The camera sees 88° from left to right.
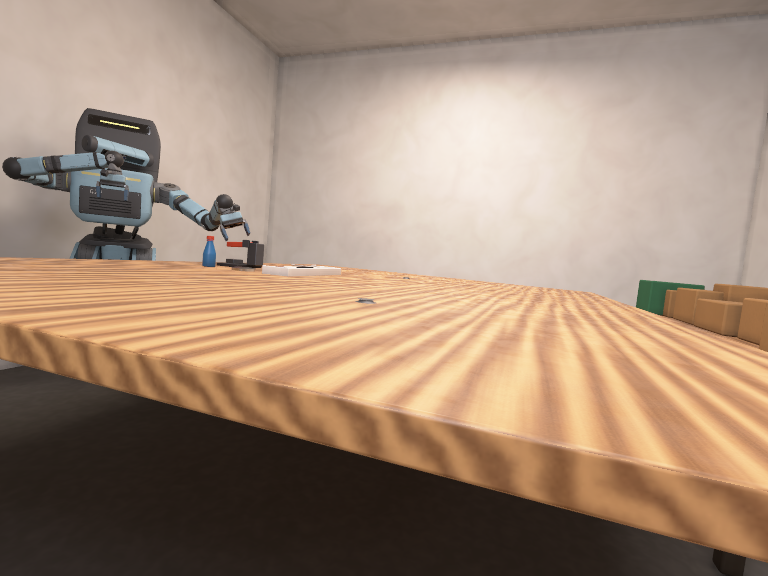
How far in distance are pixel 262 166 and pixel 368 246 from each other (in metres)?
1.486

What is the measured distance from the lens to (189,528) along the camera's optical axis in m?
1.195

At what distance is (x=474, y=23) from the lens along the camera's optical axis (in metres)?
3.499

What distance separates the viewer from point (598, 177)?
3.468 meters

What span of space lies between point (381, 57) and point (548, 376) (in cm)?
438.7

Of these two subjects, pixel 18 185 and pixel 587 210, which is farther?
pixel 587 210

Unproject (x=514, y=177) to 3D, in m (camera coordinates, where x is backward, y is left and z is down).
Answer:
(-3.694, -1.208, -1.023)

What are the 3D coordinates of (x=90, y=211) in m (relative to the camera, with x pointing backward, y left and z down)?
(-2.208, 1.623, -0.423)

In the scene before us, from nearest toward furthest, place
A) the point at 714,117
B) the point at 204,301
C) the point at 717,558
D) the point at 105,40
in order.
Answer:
the point at 204,301 < the point at 717,558 < the point at 105,40 < the point at 714,117

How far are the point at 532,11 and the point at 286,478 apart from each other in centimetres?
380.7

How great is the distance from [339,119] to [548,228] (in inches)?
94.94

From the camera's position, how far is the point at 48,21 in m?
2.373

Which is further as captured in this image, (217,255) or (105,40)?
(217,255)

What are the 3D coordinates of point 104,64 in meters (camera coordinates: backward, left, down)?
(-2.700, 1.890, -1.512)

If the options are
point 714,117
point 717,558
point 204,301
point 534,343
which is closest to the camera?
point 534,343

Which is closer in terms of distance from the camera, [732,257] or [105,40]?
[105,40]

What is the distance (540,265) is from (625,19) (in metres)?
2.097

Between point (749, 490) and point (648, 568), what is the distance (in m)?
1.349

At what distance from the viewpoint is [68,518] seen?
119.1 cm

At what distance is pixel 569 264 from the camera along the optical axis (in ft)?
11.726

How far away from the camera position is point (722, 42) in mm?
3143

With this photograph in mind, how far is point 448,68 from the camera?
12.620ft

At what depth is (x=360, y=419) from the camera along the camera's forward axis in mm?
305
